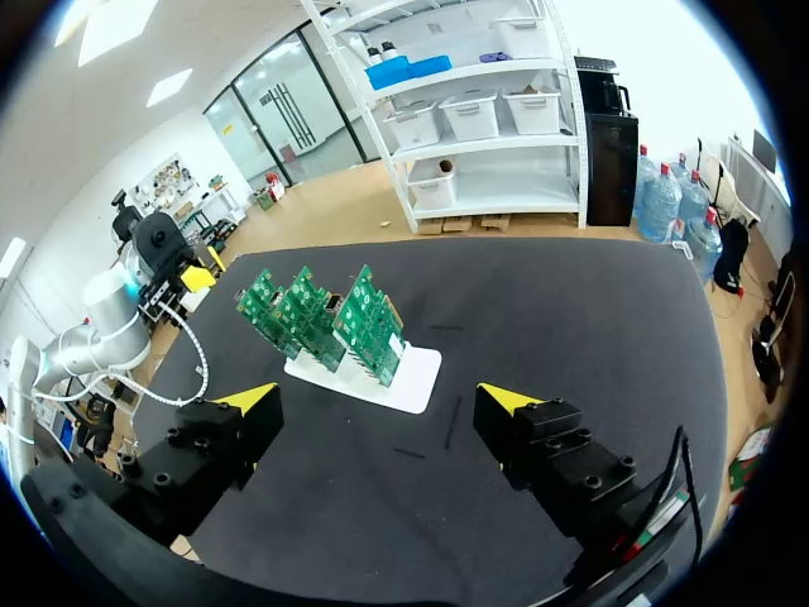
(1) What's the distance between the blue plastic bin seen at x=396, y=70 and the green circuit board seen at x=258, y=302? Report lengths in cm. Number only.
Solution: 132.6
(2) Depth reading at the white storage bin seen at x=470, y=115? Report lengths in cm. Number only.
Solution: 105.9
